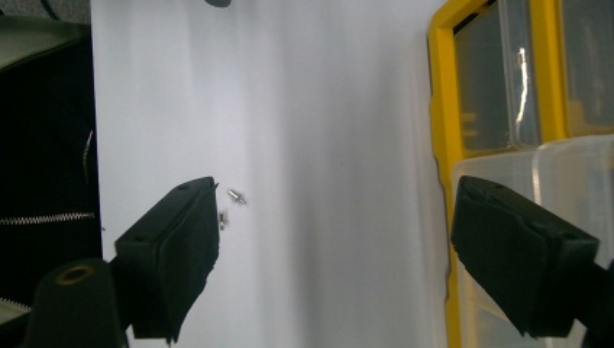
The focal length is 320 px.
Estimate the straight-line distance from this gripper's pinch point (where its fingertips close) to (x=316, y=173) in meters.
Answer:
0.17

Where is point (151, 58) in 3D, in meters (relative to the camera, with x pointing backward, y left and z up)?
(-0.262, 0.130, 0.096)

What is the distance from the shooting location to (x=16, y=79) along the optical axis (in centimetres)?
28.6

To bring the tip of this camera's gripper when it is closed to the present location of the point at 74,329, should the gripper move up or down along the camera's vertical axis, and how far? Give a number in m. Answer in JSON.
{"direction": "down", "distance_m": 0.017}

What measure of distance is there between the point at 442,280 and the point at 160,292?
296 millimetres

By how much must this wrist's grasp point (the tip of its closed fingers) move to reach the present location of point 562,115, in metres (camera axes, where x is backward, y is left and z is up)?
(-0.073, -0.143, 0.041)

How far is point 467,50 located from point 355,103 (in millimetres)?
104

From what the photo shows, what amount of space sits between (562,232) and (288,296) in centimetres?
24.2

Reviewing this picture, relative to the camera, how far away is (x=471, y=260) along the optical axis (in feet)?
0.29

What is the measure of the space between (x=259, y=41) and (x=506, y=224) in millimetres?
258

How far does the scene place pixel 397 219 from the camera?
11.62 inches

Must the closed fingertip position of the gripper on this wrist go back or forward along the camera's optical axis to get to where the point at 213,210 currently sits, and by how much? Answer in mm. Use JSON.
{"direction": "back", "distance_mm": 21}

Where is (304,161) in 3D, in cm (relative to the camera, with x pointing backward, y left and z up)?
(-28.2, 0.1, 1.1)

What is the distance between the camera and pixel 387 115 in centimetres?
29.7

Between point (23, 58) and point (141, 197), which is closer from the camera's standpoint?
point (141, 197)

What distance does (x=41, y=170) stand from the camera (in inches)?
11.25

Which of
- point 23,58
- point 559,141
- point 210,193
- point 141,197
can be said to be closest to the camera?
point 210,193

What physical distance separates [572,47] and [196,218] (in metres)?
0.22

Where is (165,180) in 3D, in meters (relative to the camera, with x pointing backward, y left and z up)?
(-0.261, 0.117, -0.006)

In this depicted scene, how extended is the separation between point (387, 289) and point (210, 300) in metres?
0.16

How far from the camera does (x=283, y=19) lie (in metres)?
0.28

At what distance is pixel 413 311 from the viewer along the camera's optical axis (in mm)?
295

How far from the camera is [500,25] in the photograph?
0.755ft

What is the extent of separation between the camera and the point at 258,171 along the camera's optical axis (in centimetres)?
27.4

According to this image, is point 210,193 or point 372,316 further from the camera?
point 372,316

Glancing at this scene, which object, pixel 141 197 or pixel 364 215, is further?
pixel 364 215

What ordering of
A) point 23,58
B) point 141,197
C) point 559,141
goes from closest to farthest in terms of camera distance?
point 559,141 < point 141,197 < point 23,58
